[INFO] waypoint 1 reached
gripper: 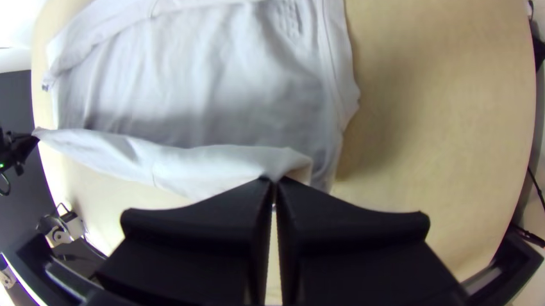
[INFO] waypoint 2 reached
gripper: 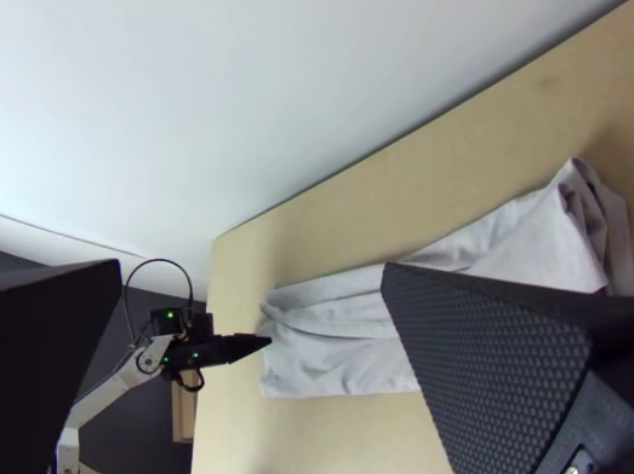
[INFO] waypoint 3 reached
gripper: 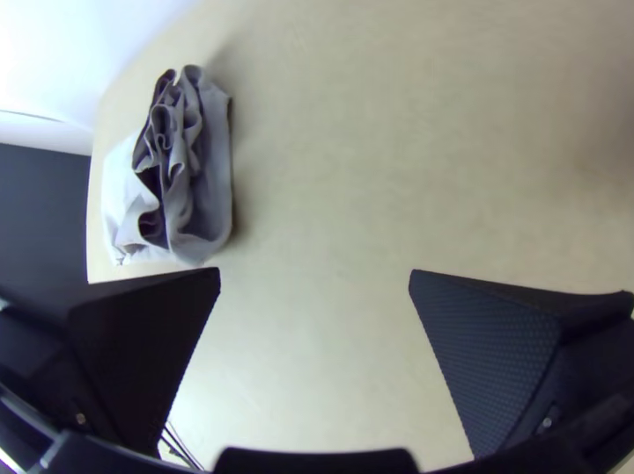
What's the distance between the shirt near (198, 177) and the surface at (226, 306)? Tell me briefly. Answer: About 13.2 cm, straight-line.
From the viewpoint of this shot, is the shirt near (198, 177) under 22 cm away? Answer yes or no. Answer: no
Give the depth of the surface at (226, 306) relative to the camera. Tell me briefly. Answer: Maybe 28.6 cm.
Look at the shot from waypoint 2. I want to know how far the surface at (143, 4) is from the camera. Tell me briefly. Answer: Estimated at 38.8 cm.
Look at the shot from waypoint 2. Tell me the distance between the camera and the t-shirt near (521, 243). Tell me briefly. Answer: About 41.2 cm from the camera.
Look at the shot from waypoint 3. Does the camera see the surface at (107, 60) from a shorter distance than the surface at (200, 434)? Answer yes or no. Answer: no
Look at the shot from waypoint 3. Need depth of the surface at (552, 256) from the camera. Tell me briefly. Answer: Depth: 13.4 cm.
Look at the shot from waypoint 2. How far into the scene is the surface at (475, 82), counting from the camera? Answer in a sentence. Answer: Its depth is about 53.7 cm.
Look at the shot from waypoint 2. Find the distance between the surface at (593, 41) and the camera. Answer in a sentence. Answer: It's 37.3 cm away.
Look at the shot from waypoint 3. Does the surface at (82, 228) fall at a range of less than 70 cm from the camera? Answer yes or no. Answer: no
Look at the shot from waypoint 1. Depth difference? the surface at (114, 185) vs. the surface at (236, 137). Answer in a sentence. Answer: It's 10.3 cm farther away.
